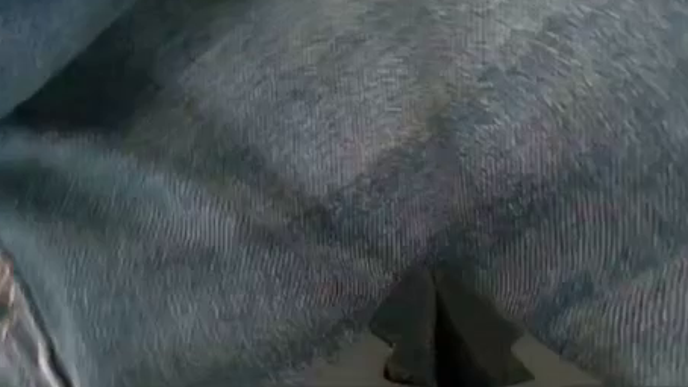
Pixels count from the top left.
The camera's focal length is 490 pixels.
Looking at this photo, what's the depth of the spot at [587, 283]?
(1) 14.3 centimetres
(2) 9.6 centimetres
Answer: 2
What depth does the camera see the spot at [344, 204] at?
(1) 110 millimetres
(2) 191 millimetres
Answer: 1
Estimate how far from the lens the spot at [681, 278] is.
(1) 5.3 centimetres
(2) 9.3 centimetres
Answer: 2
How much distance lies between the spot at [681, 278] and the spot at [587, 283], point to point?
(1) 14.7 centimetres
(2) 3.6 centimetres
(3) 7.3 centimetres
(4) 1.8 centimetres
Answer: 4
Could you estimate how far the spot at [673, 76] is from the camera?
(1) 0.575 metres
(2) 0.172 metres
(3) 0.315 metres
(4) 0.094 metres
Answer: 4
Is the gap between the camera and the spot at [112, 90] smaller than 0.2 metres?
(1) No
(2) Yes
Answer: 2
